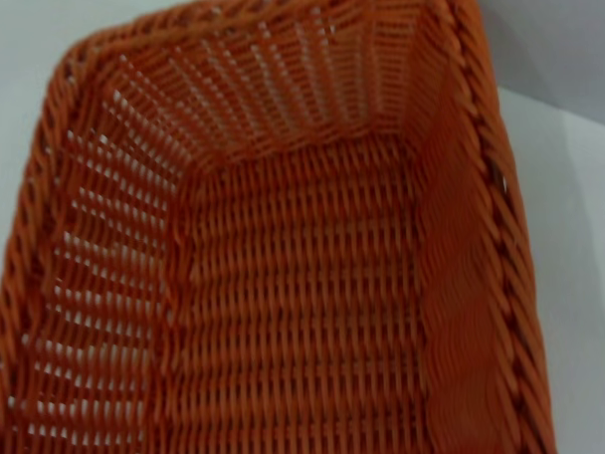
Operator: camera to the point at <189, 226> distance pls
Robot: About 297 mm from the camera.
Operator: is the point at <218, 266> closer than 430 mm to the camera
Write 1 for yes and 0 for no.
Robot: 1
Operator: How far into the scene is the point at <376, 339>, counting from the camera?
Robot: I'd say 249 mm.
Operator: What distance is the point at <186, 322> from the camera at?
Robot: I'd say 280 mm.
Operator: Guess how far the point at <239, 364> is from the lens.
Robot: Roughly 264 mm.
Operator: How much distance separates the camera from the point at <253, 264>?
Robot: Depth: 280 mm.
